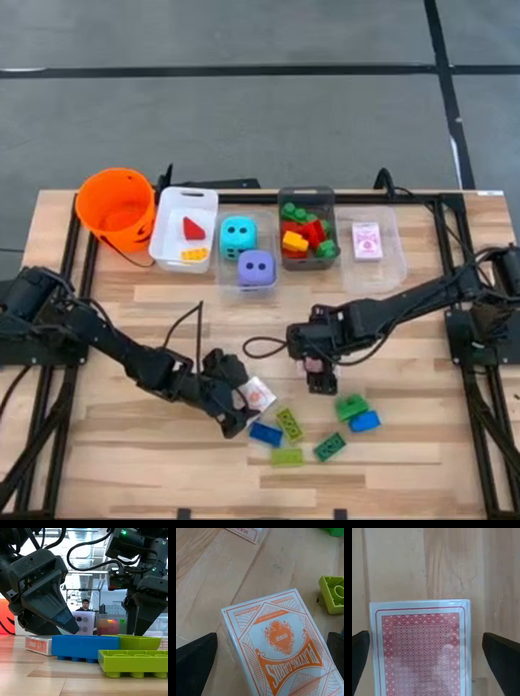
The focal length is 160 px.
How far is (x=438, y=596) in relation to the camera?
12.7cm

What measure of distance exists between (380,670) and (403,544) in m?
0.095

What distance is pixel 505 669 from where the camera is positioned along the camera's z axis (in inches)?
3.61

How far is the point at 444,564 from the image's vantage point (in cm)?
12.6

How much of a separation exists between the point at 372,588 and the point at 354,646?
0.055 m

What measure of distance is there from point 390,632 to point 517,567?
10.7 cm

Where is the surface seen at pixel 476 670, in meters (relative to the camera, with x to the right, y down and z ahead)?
(0.031, 0.046, 0.135)

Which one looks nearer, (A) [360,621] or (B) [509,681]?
(B) [509,681]

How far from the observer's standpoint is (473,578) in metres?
0.130

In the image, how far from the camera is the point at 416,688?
4.79 inches

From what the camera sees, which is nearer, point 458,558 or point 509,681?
point 509,681

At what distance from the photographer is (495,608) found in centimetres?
13.4

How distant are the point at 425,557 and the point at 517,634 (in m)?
0.093

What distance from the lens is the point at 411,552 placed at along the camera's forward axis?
0.121m

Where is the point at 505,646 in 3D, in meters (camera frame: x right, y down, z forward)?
(0.035, 0.018, 0.091)

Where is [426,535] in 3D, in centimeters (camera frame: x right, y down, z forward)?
(-0.7, -5.7, 12.2)

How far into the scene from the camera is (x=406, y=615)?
11.7 centimetres

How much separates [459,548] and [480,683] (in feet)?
0.347

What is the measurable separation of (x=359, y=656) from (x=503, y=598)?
0.111m

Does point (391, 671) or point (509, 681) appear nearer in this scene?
point (509, 681)

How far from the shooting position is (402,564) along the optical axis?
12.1cm
